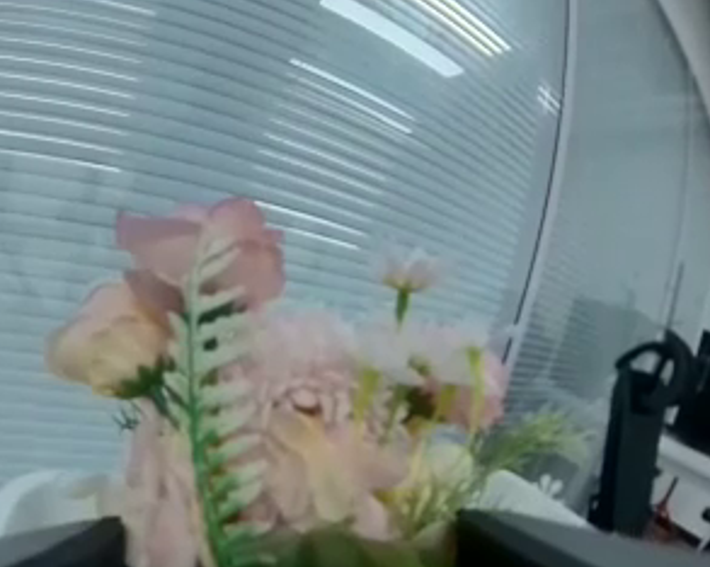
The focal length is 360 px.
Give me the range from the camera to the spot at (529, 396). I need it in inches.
34.2 inches
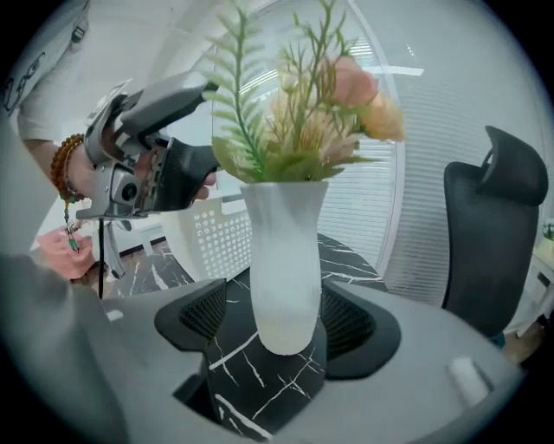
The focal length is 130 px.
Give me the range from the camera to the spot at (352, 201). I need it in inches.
20.5 inches
